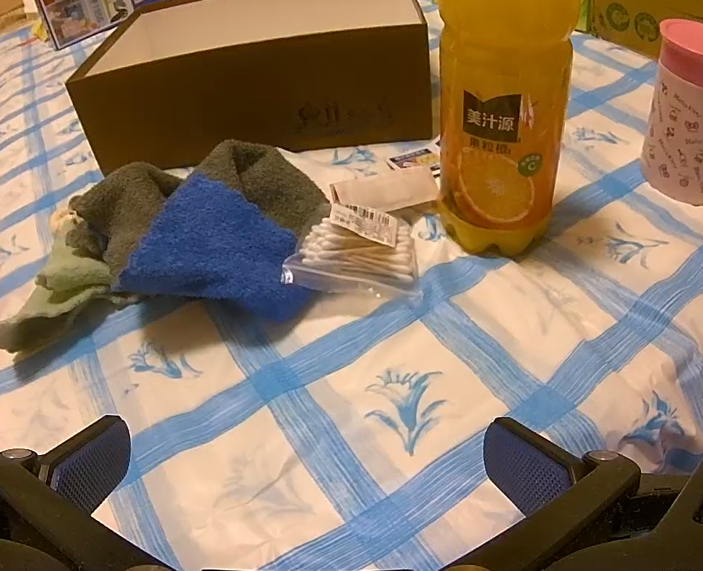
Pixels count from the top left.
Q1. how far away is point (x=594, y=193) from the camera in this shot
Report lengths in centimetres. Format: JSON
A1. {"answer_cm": 42.3}

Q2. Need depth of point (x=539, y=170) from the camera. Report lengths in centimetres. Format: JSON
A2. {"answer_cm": 33.8}

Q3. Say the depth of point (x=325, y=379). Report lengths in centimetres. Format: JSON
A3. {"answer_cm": 32.6}

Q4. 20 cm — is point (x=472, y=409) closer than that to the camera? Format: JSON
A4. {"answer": false}

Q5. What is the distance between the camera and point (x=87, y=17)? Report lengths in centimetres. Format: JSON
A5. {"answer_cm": 93.9}

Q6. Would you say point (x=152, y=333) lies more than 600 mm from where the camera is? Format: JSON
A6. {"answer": false}

